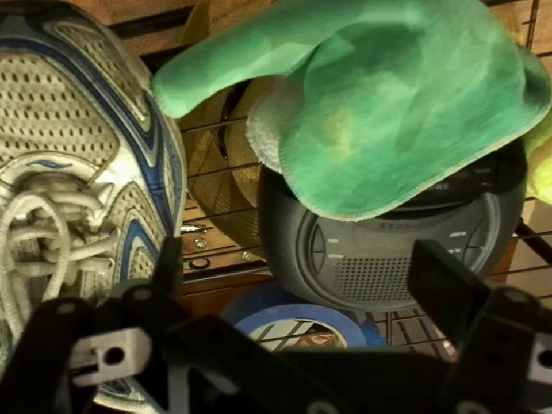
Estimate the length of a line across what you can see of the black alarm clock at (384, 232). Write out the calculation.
Actual span ≈ 15.4 cm
Endpoints: (263, 246), (519, 218)
Span in pixels = √((519 - 263)² + (246 - 218)²) = 258 px
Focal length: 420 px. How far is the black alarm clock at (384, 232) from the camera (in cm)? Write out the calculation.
Distance = focal length × actual span / span in pixels = 420 × 15.4 / 258 = 25.1 cm
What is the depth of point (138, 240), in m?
0.21
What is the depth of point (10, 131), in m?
0.17
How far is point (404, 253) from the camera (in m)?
0.23
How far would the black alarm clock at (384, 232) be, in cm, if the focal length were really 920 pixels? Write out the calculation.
Distance = focal length × actual span / span in pixels = 920 × 15.4 / 258 = 54.9 cm
